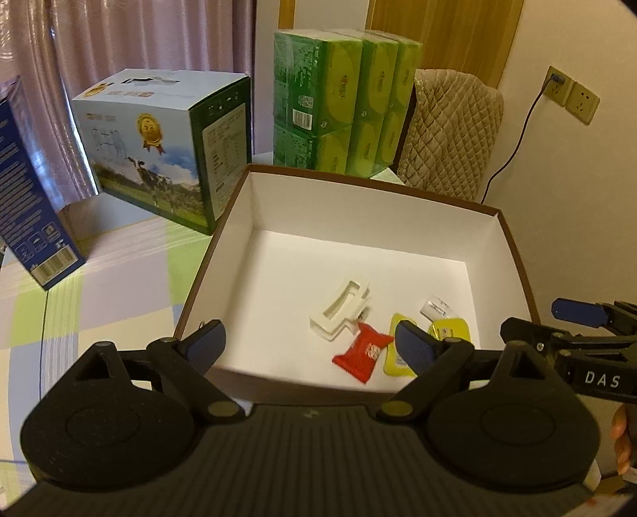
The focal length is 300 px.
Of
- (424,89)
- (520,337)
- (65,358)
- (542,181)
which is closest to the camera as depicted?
(520,337)

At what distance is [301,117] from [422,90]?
322mm

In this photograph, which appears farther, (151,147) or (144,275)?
(144,275)

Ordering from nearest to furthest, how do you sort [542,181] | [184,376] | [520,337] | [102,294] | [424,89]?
[184,376]
[520,337]
[102,294]
[424,89]
[542,181]

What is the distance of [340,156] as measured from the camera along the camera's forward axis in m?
0.437

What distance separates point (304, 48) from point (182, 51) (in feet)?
3.320

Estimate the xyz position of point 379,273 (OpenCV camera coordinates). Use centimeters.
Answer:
(9.5, 2.9, 40.6)

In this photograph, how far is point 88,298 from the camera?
0.326 m

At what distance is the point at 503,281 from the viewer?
31.7 centimetres

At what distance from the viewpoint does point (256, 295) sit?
36.6cm

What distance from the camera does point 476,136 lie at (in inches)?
27.16

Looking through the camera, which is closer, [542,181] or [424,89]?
[424,89]

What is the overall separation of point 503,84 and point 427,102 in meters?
0.382

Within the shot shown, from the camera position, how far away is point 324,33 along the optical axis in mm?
315

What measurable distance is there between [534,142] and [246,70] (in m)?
1.134

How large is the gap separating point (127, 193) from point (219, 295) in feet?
0.932

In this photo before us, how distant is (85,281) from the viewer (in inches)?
13.42

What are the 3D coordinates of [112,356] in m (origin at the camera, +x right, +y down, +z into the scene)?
(-0.063, 0.033, 0.075)

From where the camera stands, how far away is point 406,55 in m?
0.379

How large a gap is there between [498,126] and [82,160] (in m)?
1.613

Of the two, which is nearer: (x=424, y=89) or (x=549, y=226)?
(x=424, y=89)

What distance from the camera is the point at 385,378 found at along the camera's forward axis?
309mm

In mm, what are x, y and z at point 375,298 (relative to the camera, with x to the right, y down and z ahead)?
(84, 60, 379)
